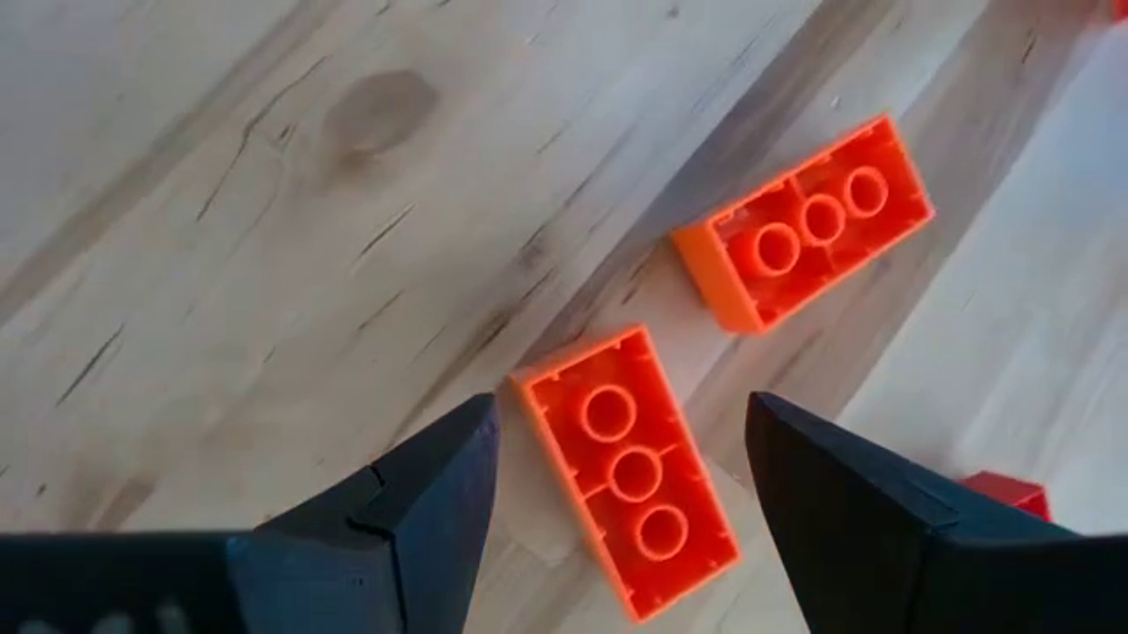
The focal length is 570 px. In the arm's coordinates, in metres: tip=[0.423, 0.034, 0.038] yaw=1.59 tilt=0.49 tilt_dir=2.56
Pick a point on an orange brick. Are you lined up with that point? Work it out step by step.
Orange brick: pixel (630, 467)
Spot straight below the gripper: (590, 404)
Gap right in the image ≈ 0.011 m
Gap up in the image ≈ -0.015 m
Image right, in the arm's axes = (cos(yaw), sin(yaw)) = (cos(1.59), sin(1.59)) = (-0.019, 1.000)
Image up, in the arm's axes = (-sin(yaw), cos(yaw)) = (-1.000, -0.019)
Move = gap right * image right + gap up * image up = 0.011 * (-0.019, 1.000) + (-0.015) * (-1.000, -0.019) = (0.015, 0.011) m
Goal = tip + move = (0.423, 0.034) + (0.015, 0.011) = (0.438, 0.045) m
Distance to move = sqrt(0.015^2 + 0.011^2) = 0.019 m
Lined up (within 0.02 m)? 0.019 < 0.02, so yes
